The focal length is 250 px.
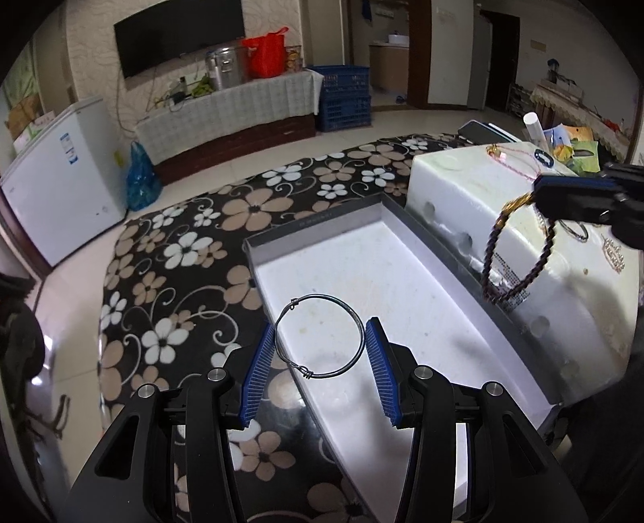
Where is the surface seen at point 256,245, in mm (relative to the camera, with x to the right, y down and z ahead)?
(-66, -21, 246)

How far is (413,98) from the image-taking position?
217.7cm

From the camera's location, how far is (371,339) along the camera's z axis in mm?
107

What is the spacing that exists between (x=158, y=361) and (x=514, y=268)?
0.334m

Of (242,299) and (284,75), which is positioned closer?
(242,299)

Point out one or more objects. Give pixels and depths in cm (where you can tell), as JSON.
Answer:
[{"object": "shallow grey box lid", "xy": [463, 258], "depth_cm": 21.1}, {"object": "dark beaded bracelet", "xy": [519, 258]}, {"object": "flowered table cover", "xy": [201, 250], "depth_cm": 29.0}, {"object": "white box", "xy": [455, 189], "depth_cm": 18.8}, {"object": "thin wire bangle", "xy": [320, 336]}]

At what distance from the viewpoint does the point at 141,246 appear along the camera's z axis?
0.307m

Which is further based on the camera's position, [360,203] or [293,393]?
[360,203]

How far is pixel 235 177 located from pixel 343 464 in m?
1.407

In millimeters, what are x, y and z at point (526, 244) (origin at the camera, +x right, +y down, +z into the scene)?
(154, -17, 140)

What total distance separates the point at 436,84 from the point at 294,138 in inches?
73.46

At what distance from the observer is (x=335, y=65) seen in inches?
55.61

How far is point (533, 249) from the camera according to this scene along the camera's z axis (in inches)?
5.32

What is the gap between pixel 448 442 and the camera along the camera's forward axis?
0.148 ft

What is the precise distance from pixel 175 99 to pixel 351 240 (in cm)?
165.6

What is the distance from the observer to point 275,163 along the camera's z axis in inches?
52.72

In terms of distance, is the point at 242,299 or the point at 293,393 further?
the point at 242,299

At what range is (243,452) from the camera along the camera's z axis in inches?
5.73
